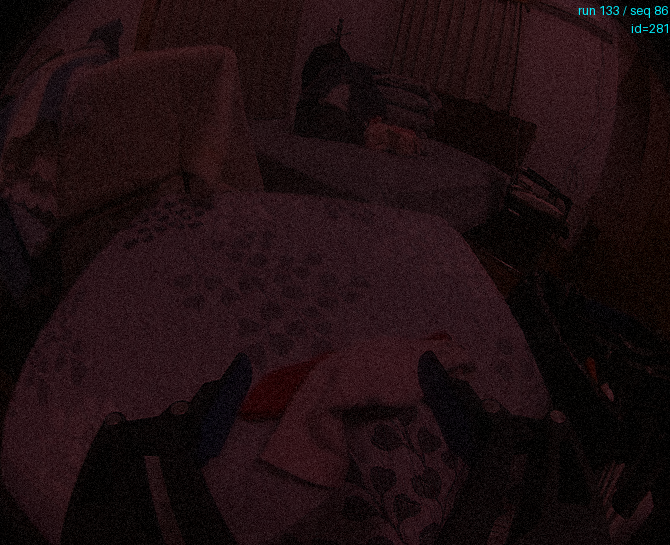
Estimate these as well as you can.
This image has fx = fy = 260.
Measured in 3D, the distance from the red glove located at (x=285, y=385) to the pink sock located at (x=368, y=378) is 57 millimeters.
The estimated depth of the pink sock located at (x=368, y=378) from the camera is 150 millimeters.
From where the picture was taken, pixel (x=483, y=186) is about 1250 millimeters away.
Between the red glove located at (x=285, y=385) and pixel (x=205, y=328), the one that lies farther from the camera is pixel (x=205, y=328).
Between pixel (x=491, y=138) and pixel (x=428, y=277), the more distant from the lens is pixel (x=491, y=138).
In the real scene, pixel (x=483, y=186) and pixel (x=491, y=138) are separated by 1031 millimeters, point to point.
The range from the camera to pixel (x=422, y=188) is 809 millimeters.
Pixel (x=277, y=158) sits 868 millimeters from the camera.
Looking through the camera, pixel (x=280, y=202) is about 395 millimeters away.
